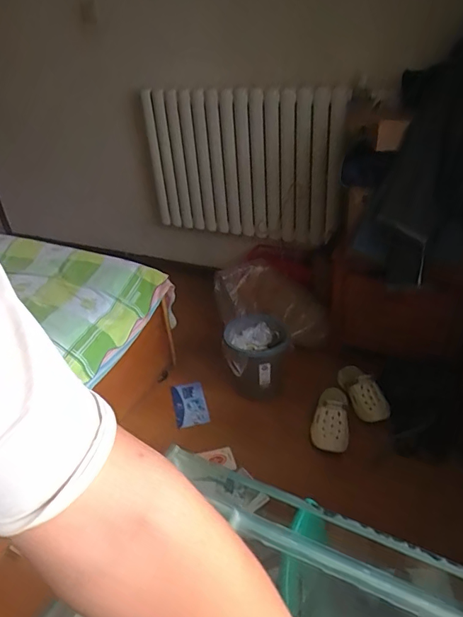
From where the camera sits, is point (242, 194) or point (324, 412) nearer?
point (324, 412)

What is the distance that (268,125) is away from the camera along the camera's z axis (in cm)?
173.0

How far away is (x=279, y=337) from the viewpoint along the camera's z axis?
1.677 metres

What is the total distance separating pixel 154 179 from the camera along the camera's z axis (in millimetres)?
2153

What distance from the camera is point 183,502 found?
239mm

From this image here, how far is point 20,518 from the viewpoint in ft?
0.650

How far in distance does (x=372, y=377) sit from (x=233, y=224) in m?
0.920

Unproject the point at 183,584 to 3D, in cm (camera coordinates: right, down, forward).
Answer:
(-2.5, 14.0, 22.8)

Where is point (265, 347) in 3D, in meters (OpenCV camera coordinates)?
(0.124, 0.145, 1.658)

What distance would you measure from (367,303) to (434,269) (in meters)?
0.332

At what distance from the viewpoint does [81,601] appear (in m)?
0.225

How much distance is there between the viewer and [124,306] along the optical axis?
151.5 centimetres

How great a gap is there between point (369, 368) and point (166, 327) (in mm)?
818

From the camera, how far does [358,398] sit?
1.640 m

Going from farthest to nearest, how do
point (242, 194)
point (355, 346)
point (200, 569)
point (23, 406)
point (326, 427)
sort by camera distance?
point (242, 194) → point (355, 346) → point (326, 427) → point (200, 569) → point (23, 406)

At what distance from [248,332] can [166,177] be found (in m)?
0.891

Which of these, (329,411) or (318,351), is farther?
(318,351)

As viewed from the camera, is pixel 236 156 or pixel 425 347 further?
pixel 236 156

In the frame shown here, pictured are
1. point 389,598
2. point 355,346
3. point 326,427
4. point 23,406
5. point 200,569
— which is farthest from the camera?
point 355,346

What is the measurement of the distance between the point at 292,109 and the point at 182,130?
534 mm

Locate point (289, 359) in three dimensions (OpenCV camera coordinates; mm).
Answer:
(233, 207, 1811)

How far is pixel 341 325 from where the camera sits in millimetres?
1854

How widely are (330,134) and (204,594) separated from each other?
1537 millimetres
